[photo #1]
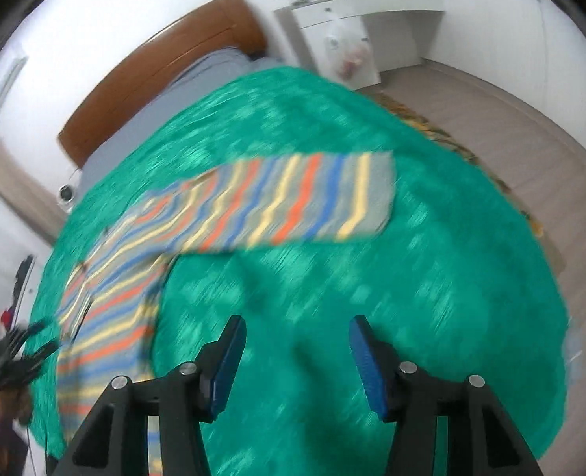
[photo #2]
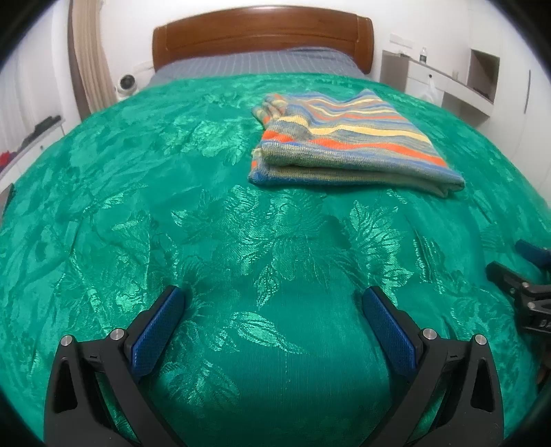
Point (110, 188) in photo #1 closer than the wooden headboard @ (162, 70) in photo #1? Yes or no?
yes
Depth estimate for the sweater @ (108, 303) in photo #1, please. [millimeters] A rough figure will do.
260 mm
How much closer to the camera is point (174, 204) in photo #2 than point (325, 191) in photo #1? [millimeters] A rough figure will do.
69 mm
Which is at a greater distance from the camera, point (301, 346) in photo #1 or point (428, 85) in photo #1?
point (428, 85) in photo #1
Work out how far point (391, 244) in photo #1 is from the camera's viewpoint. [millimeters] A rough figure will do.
155 mm
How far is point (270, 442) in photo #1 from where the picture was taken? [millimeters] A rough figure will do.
110 mm
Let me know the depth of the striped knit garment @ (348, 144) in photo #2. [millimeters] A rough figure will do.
159 mm
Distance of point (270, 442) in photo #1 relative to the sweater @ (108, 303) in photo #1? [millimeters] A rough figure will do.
297 mm
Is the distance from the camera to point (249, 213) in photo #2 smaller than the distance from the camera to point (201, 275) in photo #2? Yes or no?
no
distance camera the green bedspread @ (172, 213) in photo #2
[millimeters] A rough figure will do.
137 mm
